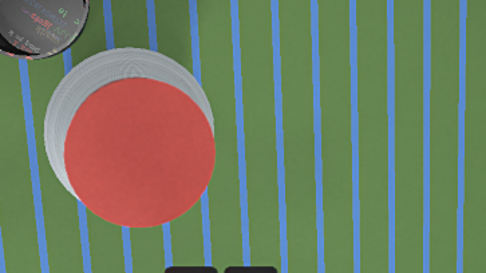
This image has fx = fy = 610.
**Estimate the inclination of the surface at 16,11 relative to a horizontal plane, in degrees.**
0°

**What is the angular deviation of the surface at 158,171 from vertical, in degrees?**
90°

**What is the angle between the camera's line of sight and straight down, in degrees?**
15°

